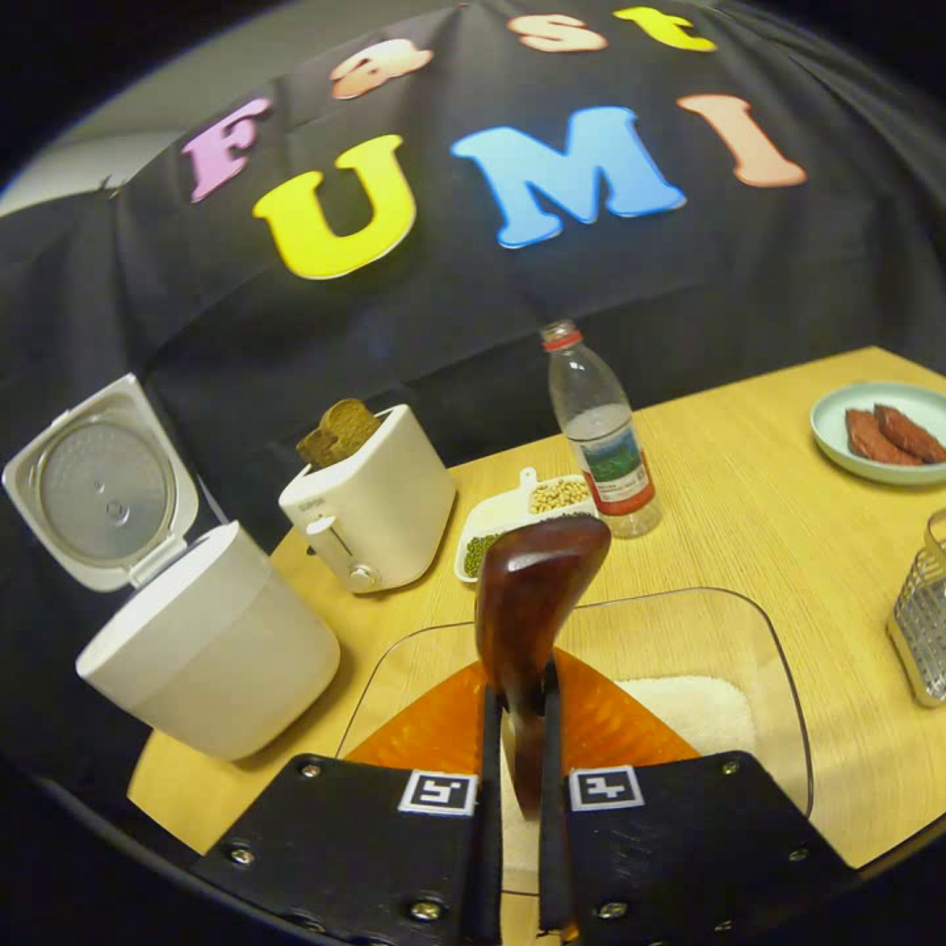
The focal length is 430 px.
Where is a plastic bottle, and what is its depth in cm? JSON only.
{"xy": [587, 398], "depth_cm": 33.5}
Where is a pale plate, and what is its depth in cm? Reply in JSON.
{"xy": [867, 396], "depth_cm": 40.7}
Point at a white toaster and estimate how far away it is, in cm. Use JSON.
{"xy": [365, 503], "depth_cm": 41.0}
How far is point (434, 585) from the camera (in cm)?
45.6
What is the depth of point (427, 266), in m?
0.656
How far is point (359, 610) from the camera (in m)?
0.458
